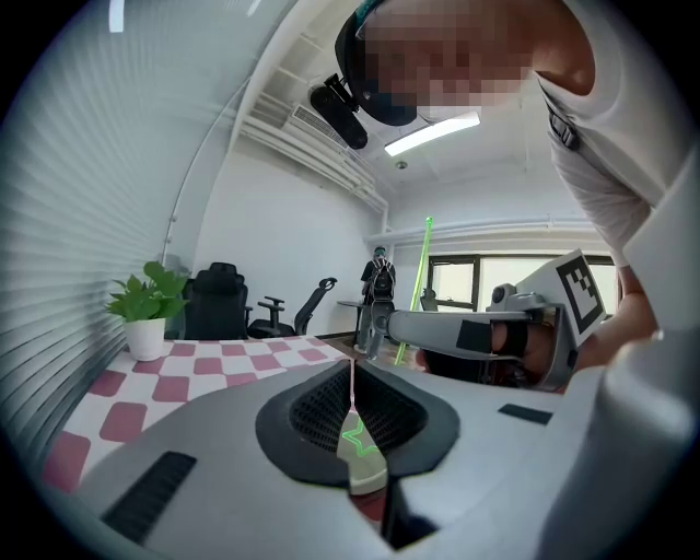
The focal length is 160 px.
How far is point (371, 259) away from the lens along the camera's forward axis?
338.5 cm

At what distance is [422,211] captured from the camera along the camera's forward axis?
2.900 meters

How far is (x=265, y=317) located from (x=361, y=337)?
1426mm

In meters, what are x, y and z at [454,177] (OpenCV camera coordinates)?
(1.890, -1.880, 2.468)

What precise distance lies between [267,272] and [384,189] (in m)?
2.841

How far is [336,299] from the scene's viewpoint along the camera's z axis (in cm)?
285.4

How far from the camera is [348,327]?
306.7 cm

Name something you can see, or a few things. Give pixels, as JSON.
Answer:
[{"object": "potted plant", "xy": [144, 312]}]

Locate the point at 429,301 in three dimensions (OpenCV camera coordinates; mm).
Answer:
(1176, 334, 2360)

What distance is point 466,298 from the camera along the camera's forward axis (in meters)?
2.537

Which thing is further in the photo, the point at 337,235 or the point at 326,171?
the point at 337,235

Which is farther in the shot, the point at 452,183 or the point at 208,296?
the point at 452,183

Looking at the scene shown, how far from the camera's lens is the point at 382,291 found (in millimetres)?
2180

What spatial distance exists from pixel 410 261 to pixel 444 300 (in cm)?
97.9

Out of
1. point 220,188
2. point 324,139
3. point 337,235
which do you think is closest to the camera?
point 220,188

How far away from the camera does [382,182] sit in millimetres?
2919

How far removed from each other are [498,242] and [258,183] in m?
3.677

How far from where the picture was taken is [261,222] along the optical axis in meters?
1.957
